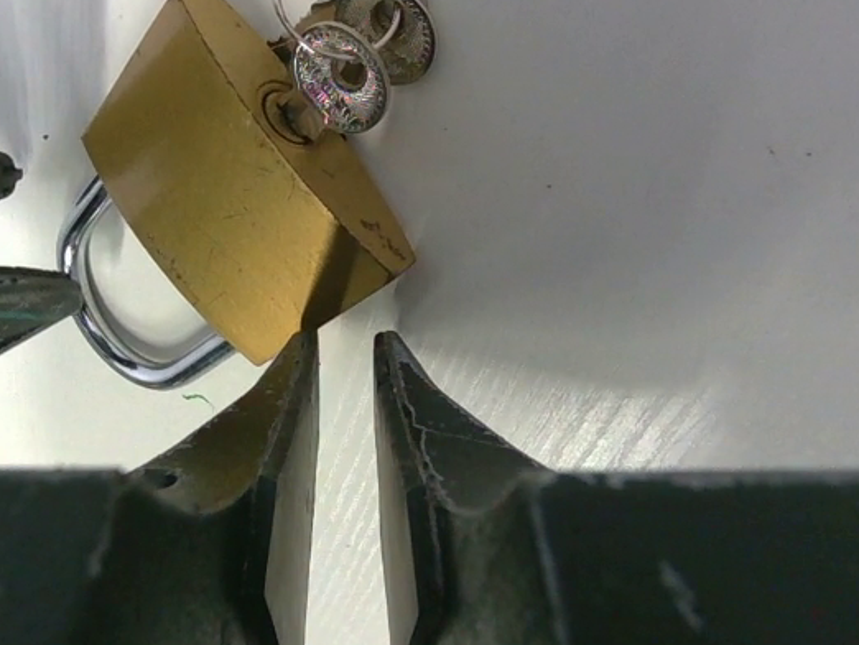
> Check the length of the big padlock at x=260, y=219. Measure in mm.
Roughly 65 millimeters.
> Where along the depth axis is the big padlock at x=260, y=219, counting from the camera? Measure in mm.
Roughly 136 millimeters.
